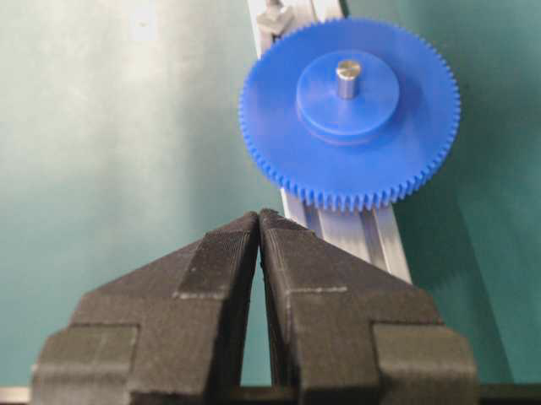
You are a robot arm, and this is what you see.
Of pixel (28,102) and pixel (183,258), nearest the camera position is pixel (183,258).
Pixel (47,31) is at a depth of 16 inches.
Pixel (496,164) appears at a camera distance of 13 inches.
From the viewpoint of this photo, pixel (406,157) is 11 inches away.
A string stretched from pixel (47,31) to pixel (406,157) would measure 11 inches.
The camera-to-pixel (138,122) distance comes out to 15 inches.
